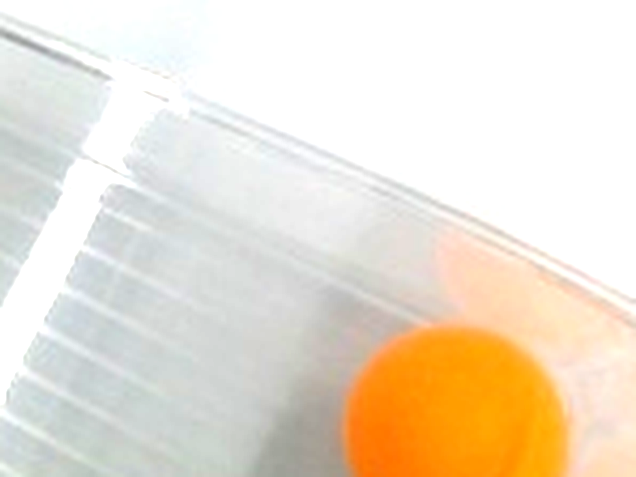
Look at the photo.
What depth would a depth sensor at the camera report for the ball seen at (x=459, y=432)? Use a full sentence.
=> In this image, the depth of the ball seen at (x=459, y=432) is roughly 16.2 cm.
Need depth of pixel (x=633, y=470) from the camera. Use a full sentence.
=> The distance from the camera to pixel (x=633, y=470) is 20.2 cm.
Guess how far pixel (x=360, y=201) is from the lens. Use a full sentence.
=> The depth of pixel (x=360, y=201) is 21.4 cm.
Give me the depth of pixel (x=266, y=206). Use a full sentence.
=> Along the camera's viewing axis, pixel (x=266, y=206) is 21.4 cm out.
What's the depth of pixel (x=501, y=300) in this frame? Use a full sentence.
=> From where the picture was taken, pixel (x=501, y=300) is about 20.9 cm away.
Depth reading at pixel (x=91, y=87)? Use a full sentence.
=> The scene depth at pixel (x=91, y=87) is 22.1 cm.
